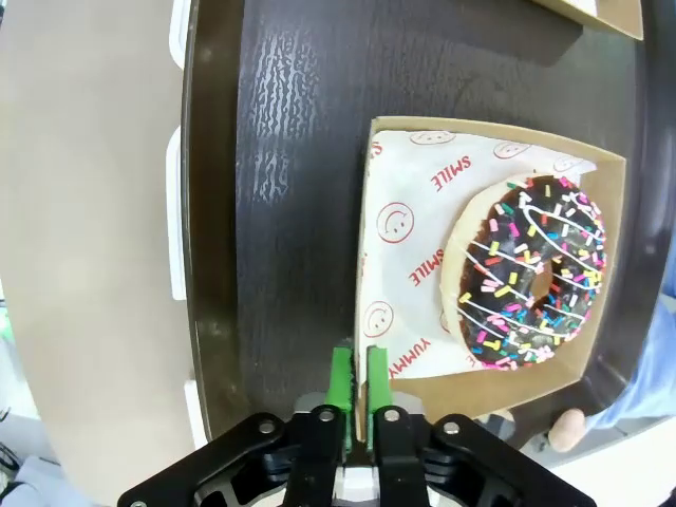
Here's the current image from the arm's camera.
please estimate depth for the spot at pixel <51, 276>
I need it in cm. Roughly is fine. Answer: 36
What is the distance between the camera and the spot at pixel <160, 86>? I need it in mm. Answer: 321
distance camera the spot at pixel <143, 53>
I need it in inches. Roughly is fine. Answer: 12
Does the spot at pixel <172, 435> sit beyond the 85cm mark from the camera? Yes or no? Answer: No
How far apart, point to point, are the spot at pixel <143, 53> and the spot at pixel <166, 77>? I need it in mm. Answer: 40
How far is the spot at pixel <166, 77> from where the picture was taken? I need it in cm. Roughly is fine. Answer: 32
